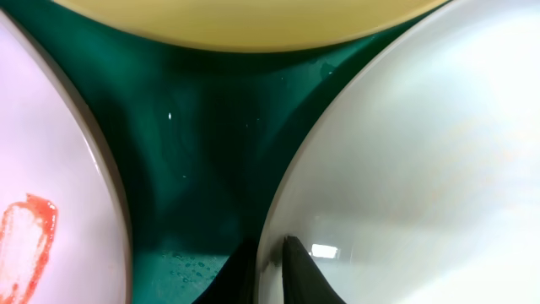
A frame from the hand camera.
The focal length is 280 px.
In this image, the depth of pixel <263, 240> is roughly 9.4 centimetres.
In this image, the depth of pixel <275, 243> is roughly 9.5 centimetres.
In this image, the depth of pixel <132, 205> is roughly 9.3 centimetres.
